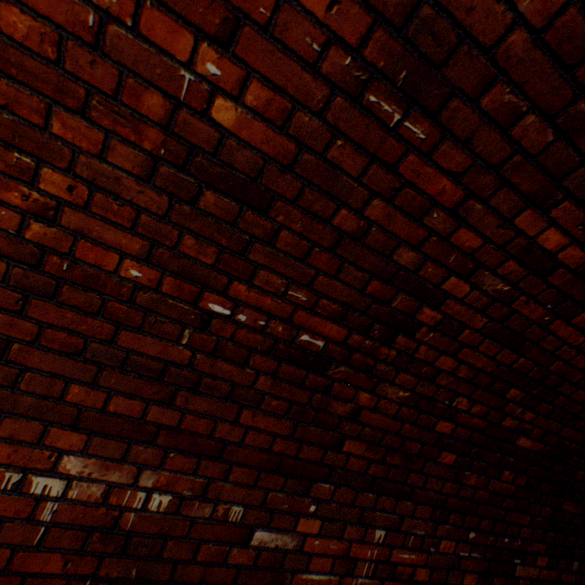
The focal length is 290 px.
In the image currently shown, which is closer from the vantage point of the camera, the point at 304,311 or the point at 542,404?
the point at 304,311

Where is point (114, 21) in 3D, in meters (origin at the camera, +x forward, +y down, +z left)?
(0.79, -0.73, 0.48)

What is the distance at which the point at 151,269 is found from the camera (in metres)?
1.13

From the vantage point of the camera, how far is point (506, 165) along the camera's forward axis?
1.03 metres

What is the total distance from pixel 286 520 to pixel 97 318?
1.37 metres

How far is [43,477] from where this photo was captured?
1154 mm

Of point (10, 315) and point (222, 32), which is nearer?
point (222, 32)

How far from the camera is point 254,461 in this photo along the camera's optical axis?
1.45 meters

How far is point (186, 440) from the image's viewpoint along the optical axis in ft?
4.38

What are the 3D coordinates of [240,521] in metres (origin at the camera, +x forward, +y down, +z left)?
(1.44, 1.13, 0.25)

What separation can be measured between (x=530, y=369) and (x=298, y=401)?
1.40 meters

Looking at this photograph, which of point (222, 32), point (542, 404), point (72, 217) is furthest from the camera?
point (542, 404)

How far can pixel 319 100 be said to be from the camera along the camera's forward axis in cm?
90

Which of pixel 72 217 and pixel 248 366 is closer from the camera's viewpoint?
pixel 72 217

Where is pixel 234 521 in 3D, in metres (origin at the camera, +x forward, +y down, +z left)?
(1.43, 1.12, 0.28)

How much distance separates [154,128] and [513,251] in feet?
4.82

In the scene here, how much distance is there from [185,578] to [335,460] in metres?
0.87

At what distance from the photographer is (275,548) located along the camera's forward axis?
1508mm

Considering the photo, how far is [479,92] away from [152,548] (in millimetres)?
2146

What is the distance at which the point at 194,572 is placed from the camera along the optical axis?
53.6 inches

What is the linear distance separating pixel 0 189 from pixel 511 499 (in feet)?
11.0

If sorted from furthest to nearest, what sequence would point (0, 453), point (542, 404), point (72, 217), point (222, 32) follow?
point (542, 404) > point (0, 453) > point (72, 217) > point (222, 32)

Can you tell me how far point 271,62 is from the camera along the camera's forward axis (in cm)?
85
